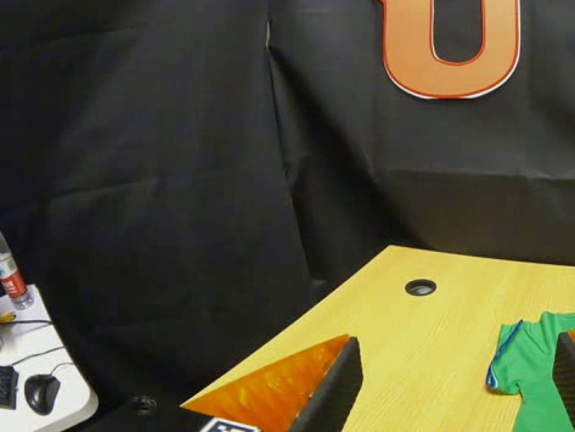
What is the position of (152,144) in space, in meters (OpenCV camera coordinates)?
(-0.255, -0.132, 0.668)

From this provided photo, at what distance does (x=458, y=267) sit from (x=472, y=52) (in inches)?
17.29

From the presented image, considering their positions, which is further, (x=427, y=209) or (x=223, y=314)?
(x=223, y=314)

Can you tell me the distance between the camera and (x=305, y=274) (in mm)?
903

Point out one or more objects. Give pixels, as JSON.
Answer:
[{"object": "white side desk", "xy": [69, 402]}, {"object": "bottle", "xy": [3, 258]}]

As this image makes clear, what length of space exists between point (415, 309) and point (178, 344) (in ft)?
1.63

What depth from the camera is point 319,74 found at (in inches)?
29.22

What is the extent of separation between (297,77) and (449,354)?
25.59 inches

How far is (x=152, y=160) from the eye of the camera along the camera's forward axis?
2.209ft

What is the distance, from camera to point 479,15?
1.725ft

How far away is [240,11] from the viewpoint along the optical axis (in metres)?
0.70

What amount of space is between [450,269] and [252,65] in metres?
0.60

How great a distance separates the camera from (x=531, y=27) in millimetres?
470

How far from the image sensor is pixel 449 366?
0.41 meters

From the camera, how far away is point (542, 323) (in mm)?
422

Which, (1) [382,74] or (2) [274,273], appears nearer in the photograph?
(1) [382,74]

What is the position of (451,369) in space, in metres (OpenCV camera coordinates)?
(0.174, 0.211, 0.400)

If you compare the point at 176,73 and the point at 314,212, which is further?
the point at 314,212
